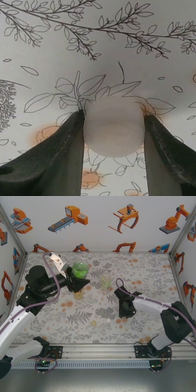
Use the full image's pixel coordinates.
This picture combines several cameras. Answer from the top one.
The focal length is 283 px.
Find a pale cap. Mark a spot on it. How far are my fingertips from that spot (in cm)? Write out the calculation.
Where the fingertips would meet: at (115, 119), depth: about 14.9 cm
Pale cap: at (115, 126), depth: about 14.0 cm
Ahead = object depth - fingertip depth = 14.0 - 14.9 = -0.9 cm
Right of the fingertips: about 0.0 cm
Down from the fingertips: about 0.2 cm
Total distance = sqrt(ahead^2 + right^2 + down^2) = sqrt((-0.9)^2 + 0.0^2 + 0.2^2) = 0.9 cm
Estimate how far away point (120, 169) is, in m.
0.18
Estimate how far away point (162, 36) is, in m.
0.12
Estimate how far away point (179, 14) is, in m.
0.12
